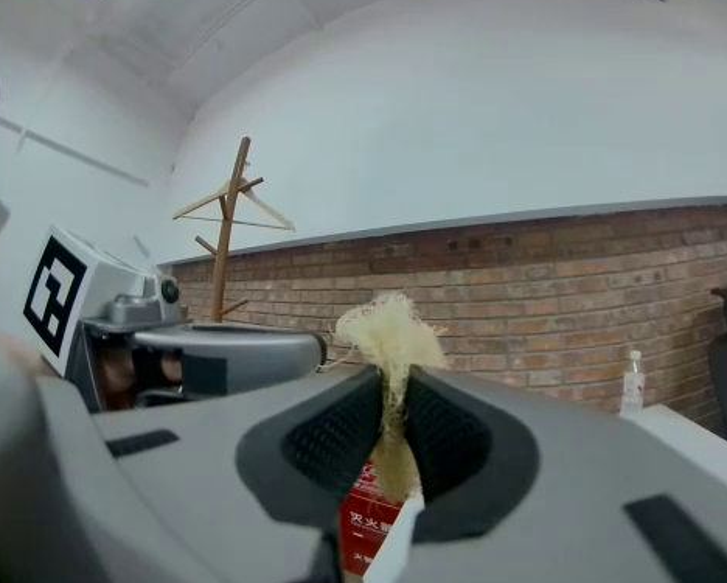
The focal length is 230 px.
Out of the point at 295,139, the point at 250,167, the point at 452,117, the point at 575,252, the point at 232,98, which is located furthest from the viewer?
the point at 232,98

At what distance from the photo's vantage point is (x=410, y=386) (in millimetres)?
102

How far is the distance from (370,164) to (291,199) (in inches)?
15.58

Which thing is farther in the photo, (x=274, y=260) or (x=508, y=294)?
(x=274, y=260)

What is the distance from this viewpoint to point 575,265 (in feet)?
1.91

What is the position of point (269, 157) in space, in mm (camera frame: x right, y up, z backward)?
(-514, 682, -1071)

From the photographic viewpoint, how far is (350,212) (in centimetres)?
81.6

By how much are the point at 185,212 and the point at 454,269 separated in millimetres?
959

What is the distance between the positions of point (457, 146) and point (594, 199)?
0.46 m

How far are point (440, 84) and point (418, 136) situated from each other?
10.68 inches

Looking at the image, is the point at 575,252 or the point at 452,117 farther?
the point at 452,117

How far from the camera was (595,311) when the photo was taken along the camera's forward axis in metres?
0.55

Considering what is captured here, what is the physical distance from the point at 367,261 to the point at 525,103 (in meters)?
0.85

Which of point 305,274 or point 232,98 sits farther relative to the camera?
point 232,98

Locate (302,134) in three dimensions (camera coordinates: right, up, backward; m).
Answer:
(-0.321, 0.752, -0.974)

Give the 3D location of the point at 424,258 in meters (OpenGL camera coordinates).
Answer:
(0.224, 0.116, -0.824)

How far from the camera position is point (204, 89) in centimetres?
161.8

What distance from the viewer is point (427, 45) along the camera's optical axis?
68.6 cm

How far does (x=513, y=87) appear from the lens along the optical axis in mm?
534

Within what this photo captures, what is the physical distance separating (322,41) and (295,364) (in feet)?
6.26

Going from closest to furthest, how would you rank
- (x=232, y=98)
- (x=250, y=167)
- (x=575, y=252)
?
1. (x=575, y=252)
2. (x=250, y=167)
3. (x=232, y=98)

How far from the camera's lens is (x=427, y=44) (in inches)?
27.00

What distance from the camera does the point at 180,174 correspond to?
1.68 m
